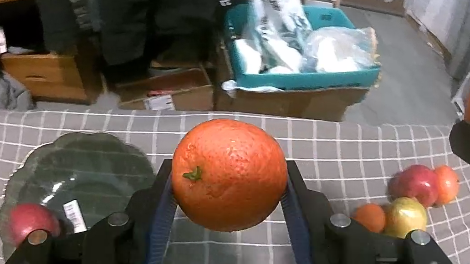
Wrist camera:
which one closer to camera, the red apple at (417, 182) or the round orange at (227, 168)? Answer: the round orange
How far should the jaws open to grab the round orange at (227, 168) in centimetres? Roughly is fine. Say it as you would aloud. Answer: four centimetres
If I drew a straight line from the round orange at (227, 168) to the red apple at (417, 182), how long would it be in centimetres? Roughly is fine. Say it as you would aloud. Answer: thirty-seven centimetres
